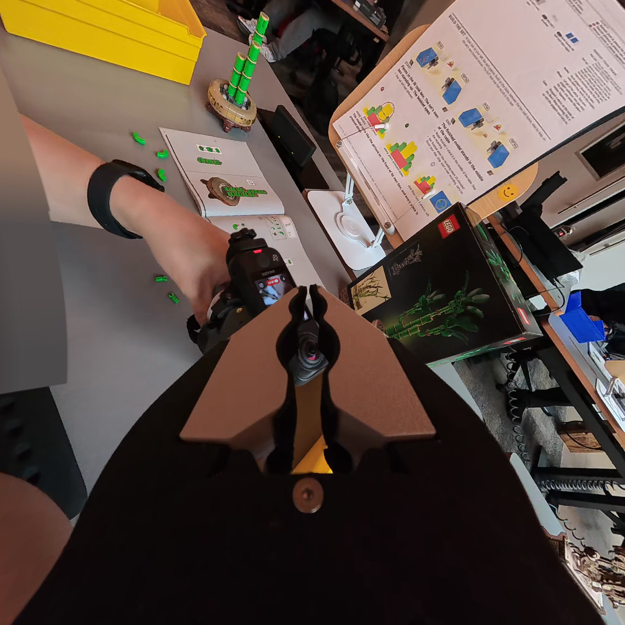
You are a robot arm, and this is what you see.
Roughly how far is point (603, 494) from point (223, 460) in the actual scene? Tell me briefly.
roughly 2680 mm

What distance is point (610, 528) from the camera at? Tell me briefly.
Point (610, 528) sits about 2056 mm away.

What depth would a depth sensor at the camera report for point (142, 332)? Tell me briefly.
322 mm or so.

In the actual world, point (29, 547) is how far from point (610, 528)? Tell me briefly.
Around 3501 mm.

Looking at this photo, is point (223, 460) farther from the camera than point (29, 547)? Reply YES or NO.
NO

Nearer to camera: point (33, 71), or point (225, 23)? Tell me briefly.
Point (33, 71), by the look of it.

